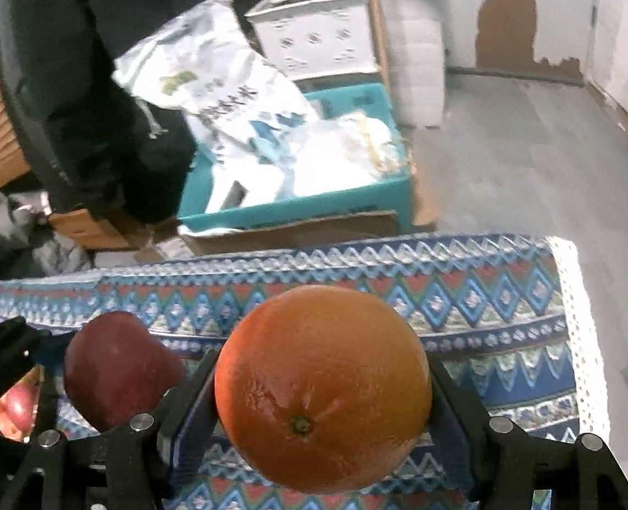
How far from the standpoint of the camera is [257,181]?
51.5 centimetres

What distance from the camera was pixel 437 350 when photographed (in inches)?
11.32

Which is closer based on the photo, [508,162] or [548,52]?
[508,162]

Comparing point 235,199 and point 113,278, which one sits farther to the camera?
point 235,199

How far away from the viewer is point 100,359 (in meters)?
0.132

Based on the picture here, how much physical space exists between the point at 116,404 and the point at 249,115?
0.475m

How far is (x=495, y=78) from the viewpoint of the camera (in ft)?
3.877

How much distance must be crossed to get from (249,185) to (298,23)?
31.8 cm

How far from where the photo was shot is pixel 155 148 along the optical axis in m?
0.600

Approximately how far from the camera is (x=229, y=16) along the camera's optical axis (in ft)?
1.461

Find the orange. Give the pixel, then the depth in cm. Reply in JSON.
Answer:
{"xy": [323, 388], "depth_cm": 7.5}

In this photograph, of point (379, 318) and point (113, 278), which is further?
point (113, 278)

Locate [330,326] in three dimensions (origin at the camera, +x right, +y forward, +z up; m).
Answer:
(0.004, 0.082, -0.018)

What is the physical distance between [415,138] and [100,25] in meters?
0.931

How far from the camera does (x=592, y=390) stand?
19.9 centimetres

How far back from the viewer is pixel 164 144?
22.70 inches

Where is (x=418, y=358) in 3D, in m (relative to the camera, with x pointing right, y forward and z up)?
(0.028, 0.085, -0.028)

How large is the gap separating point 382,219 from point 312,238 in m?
0.107
